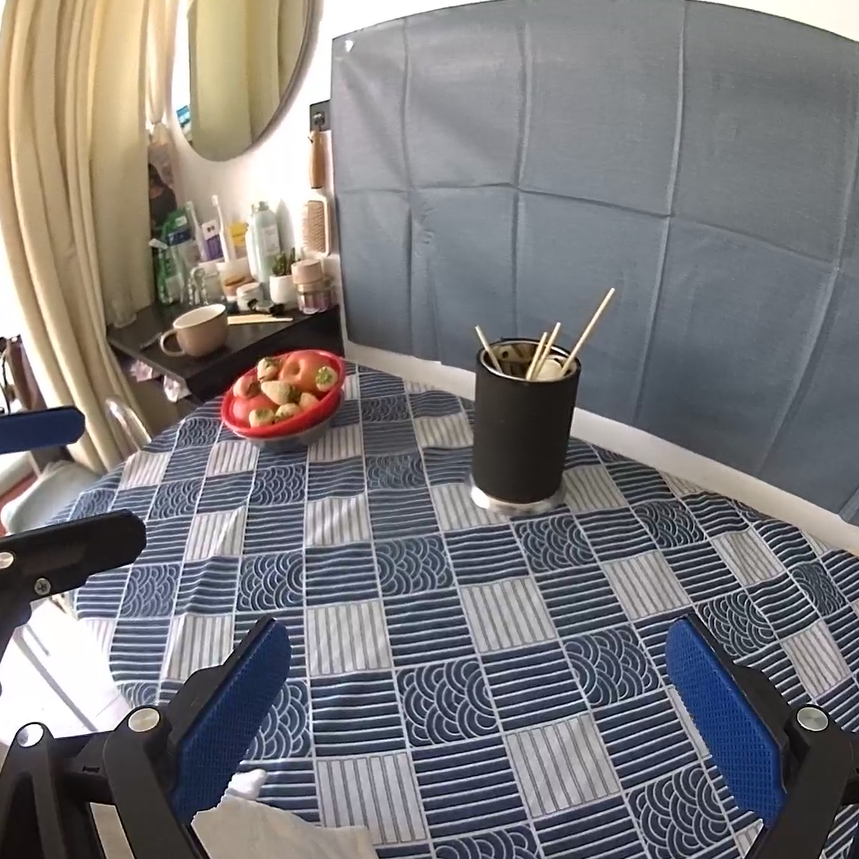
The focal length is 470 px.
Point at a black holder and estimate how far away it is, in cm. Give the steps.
Location: (521, 432)
Edges: (474, 428), (568, 438)
Span in the image = sqrt((568 - 474)**2 + (438 - 428)**2) = 95 px
Physical span ~ 9.8 cm
Depth = focal length * physical span / span in the image = 470 * 9.8 / 95 = 48.5 cm
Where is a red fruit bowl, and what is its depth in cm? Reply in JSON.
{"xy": [330, 400], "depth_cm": 56.0}
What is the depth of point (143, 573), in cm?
42.1
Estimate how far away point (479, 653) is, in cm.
38.6
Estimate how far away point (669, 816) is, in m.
0.267
